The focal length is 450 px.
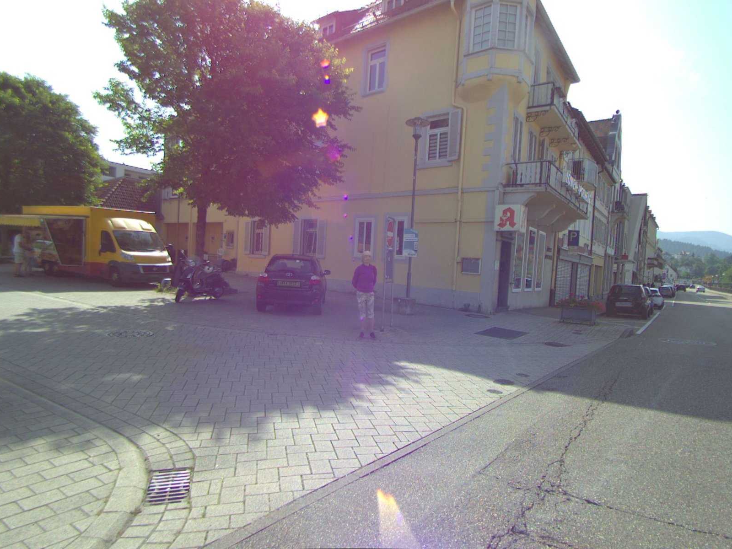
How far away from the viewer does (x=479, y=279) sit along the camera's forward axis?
598 inches

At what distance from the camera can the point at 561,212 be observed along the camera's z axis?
20338 millimetres

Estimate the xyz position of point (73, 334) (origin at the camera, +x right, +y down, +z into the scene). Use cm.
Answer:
(-502, 99, 763)

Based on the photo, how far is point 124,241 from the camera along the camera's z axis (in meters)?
17.4

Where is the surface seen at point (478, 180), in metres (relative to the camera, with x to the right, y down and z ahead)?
(3.76, -3.05, 15.22)

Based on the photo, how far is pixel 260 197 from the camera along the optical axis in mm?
14367

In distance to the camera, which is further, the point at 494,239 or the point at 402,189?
the point at 402,189

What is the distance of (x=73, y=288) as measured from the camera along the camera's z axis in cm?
1392

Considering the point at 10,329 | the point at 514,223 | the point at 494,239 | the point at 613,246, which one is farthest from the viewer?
the point at 613,246

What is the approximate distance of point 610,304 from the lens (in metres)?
20.9

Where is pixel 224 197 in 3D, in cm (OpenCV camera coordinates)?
(-423, -221, 1342)

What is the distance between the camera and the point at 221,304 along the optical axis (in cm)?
1254

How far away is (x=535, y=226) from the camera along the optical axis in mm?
19430

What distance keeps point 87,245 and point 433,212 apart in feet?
41.6

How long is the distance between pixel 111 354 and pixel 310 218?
17654mm

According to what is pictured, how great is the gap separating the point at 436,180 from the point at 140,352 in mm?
12057

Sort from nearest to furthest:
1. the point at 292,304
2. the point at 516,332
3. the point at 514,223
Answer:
the point at 516,332 → the point at 292,304 → the point at 514,223

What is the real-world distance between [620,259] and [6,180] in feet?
192

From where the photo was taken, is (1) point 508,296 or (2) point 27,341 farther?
(1) point 508,296

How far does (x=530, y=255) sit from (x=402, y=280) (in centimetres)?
589

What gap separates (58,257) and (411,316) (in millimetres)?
14228

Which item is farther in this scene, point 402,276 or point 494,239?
point 402,276

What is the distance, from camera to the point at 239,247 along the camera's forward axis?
78.4 ft
